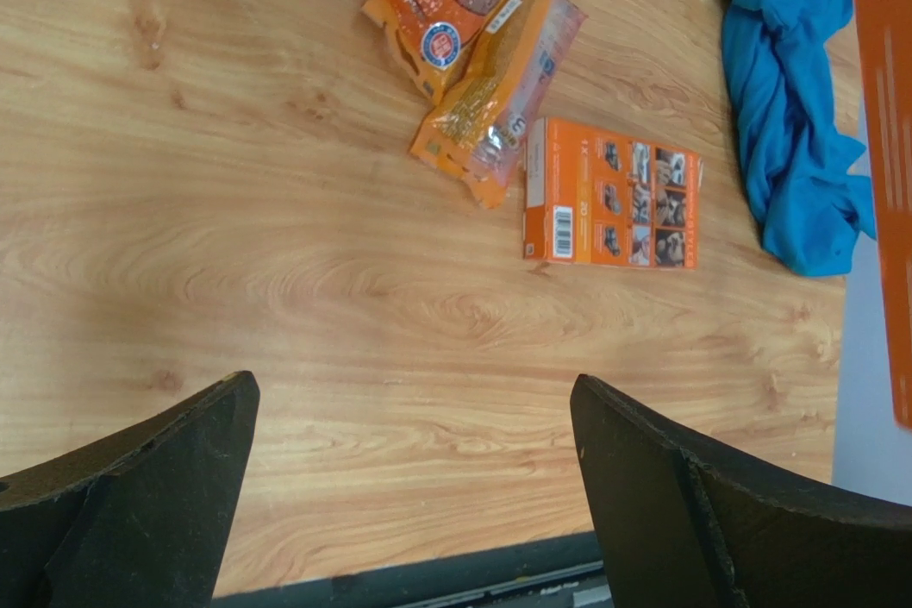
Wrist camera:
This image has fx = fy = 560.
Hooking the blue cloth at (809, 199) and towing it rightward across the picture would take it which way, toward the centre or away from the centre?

away from the centre

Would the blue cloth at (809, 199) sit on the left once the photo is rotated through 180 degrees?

yes

